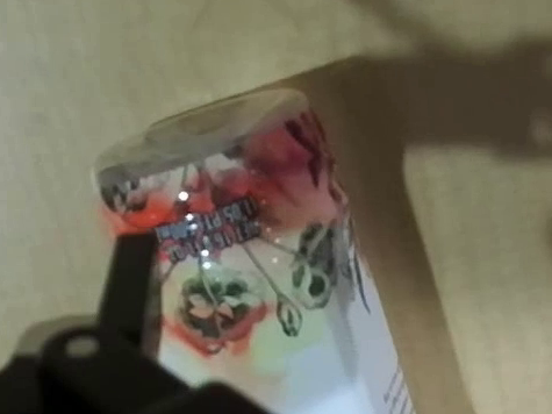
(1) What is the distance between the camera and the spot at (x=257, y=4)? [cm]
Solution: 26.9 centimeters
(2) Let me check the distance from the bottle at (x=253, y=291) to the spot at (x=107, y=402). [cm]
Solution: 11.7 centimeters
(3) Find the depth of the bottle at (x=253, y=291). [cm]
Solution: 21.9 centimeters
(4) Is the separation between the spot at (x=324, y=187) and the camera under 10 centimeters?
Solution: Nope
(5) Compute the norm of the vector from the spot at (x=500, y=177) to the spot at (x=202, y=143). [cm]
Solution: 11.5 centimeters
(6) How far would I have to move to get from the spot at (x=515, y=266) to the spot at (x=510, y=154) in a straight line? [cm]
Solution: 3.9 centimeters
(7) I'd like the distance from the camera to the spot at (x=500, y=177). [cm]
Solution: 28.8 centimeters
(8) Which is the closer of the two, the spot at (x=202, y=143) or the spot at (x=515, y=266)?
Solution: The spot at (x=202, y=143)
